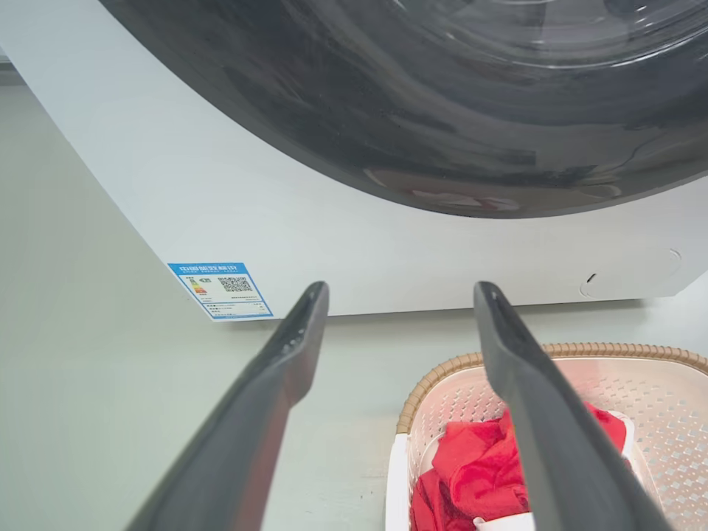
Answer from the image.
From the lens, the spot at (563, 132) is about 218mm away.
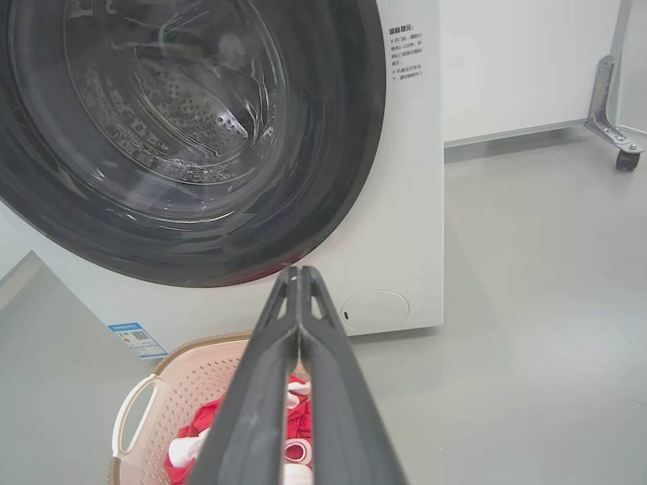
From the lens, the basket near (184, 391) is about 508mm away.
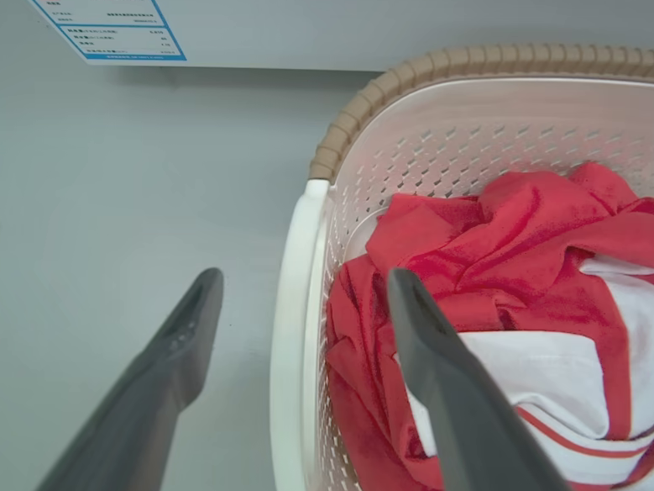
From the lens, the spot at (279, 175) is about 318mm away.
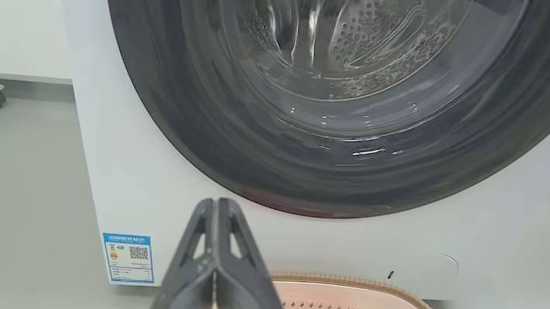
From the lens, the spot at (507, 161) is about 486mm away.
